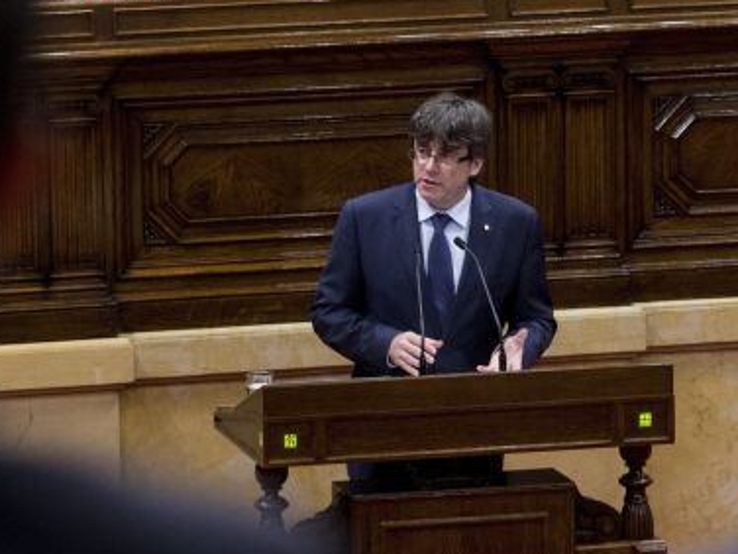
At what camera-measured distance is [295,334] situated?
1297cm

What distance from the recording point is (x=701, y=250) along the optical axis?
532 inches

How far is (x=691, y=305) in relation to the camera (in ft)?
43.6

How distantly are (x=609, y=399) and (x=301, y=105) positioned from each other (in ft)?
6.69

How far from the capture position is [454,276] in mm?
11879

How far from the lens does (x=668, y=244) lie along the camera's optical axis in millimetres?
13458

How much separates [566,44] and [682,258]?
0.69 metres

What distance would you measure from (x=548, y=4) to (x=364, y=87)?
1.71 ft

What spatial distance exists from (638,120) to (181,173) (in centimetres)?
123

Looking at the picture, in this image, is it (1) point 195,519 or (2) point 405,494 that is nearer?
(1) point 195,519

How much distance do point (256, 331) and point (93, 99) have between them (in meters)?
0.70

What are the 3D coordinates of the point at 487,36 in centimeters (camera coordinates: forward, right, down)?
(1307, 30, -60)

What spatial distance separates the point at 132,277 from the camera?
42.6ft

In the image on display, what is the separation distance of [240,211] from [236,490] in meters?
0.71

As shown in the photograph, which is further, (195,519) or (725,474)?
(725,474)

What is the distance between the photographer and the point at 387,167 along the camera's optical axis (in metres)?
13.2

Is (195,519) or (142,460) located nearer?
(195,519)

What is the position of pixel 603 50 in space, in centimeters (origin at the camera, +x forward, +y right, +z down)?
(1323, 59, -57)

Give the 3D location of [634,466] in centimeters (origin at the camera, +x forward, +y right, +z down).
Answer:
(1160, 59, 42)

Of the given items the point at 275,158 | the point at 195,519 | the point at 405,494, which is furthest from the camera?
the point at 275,158

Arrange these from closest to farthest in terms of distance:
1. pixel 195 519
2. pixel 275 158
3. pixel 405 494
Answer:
pixel 195 519 → pixel 405 494 → pixel 275 158

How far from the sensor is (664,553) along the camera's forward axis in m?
11.6

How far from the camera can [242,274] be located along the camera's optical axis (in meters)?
13.1
